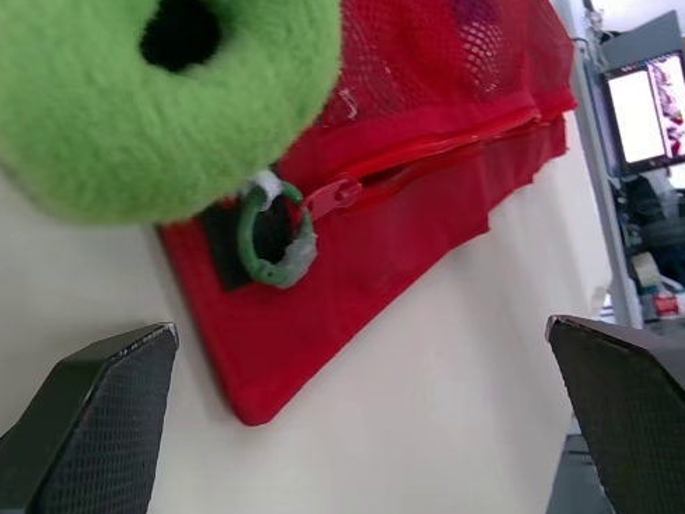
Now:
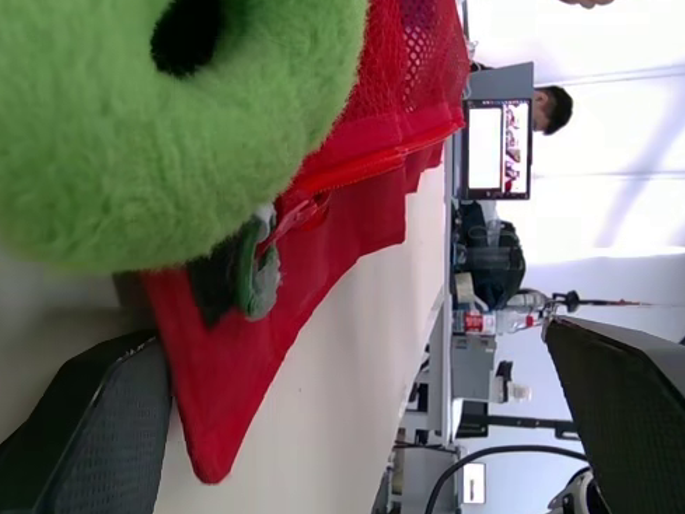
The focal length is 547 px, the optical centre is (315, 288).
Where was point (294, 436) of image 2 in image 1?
[451, 401]
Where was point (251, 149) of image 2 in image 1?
moved
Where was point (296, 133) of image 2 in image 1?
moved
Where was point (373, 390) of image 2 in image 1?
[535, 367]
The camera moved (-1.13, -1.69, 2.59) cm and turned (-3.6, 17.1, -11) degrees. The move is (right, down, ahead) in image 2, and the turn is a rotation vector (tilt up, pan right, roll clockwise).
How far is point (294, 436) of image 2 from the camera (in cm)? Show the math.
Match in image 1: (451, 401)
Lens distortion: small
With the camera's turn undone = (451, 401) rotated by (3.6, -17.1, 11) degrees = (266, 371)
Disparity in y = 371 − 436 = -65 px
Pixels from centre = 371 − 288 = 83 px
Depth = (focal length × move down − pixels from centre × move ahead) ÷ disparity = (547 × (-1.69) − 83 × 2.59) ÷ (-65) = (-924.43 − 214.97) ÷ (-65) = -1139.4 ÷ (-65) = 17.5 cm
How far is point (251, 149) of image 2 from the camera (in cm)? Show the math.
Match in image 1: it moved, so can't triangulate
Estimated depth ≈ 6.5 cm
